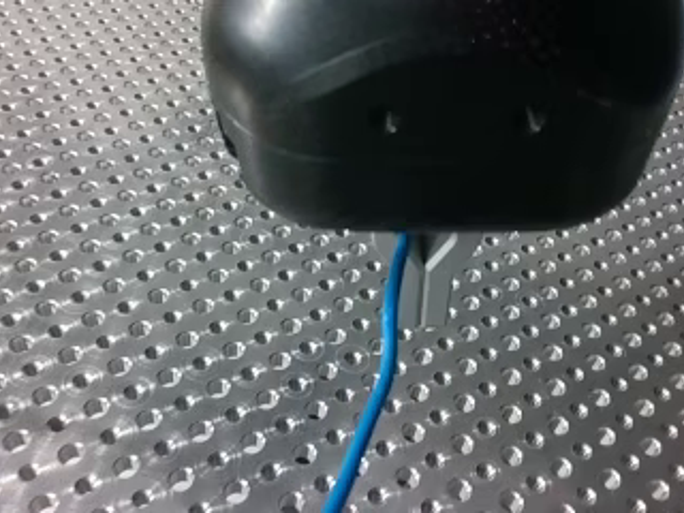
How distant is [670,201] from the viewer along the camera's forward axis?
0.404 meters

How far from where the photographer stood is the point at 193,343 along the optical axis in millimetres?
280

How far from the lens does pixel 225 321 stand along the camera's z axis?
0.945 ft

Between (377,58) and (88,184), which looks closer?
(377,58)

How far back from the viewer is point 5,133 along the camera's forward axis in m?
0.362

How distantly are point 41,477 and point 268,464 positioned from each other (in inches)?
3.05

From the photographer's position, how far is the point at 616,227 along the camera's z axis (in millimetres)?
377

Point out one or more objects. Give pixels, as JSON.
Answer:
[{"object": "blue cable", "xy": [381, 375]}]

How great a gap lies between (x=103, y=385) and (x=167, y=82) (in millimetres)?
232

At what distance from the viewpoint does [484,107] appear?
7.8 centimetres

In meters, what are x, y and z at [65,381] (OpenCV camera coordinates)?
(-0.107, 0.049, 0.257)

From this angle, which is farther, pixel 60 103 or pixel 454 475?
pixel 60 103

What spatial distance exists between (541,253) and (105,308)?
222 millimetres

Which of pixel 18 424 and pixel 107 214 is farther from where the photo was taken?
pixel 107 214

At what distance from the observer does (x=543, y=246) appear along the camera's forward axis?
356mm

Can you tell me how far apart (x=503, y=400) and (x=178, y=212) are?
0.184 m

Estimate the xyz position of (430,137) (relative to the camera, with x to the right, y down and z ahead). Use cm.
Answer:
(1.1, -1.5, 8.2)

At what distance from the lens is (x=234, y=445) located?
24.5 cm
